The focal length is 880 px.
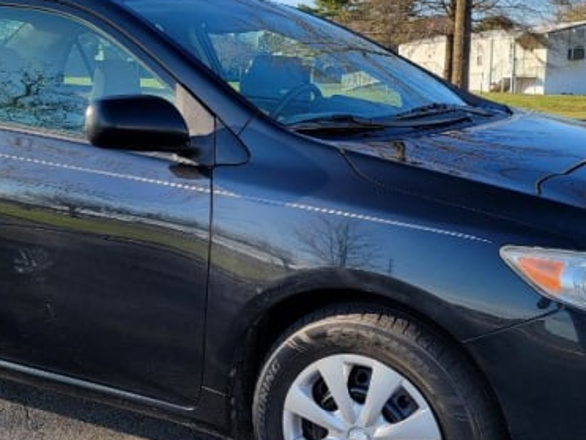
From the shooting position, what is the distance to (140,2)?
312 centimetres

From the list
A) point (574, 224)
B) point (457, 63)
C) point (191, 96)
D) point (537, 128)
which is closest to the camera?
point (574, 224)

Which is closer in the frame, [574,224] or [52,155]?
[574,224]

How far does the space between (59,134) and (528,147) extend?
5.03 feet

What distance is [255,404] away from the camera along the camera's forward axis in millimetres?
2587

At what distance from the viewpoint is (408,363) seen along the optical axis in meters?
2.31

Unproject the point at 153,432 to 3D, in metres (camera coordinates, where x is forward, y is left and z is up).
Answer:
(3.29, 0.53, -0.81)

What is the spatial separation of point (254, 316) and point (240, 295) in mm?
72

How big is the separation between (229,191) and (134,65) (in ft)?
2.07

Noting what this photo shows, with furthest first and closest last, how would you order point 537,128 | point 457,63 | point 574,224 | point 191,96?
point 457,63, point 537,128, point 191,96, point 574,224

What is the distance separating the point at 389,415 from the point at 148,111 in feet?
3.70

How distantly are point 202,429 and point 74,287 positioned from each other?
2.01ft

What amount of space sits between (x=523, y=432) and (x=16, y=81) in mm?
2049

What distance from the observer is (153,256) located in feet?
8.73

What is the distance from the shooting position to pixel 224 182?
2.59 m

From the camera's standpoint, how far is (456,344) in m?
2.31

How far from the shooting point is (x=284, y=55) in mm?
3260

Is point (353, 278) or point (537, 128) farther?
point (537, 128)

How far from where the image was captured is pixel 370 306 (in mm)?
2409

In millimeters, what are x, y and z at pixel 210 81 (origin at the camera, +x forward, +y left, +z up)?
(2773, 261, 435)

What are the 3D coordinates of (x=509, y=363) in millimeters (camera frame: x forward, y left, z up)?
(2207, -540, -359)

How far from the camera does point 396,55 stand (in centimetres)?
408

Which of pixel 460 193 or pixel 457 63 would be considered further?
pixel 457 63
